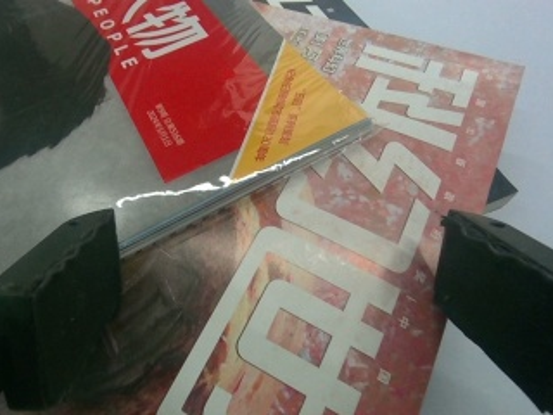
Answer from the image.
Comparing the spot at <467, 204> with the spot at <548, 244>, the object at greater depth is the spot at <548, 244>.
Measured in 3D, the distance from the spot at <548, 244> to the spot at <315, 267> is four inches.
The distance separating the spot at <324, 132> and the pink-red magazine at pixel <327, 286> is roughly two inches.
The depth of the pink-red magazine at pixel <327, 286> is four inches.
